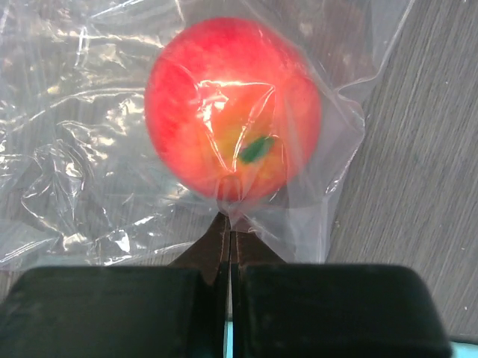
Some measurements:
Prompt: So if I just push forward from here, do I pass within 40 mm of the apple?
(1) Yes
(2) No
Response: (2) No

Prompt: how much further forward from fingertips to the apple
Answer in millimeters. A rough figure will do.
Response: 11 mm

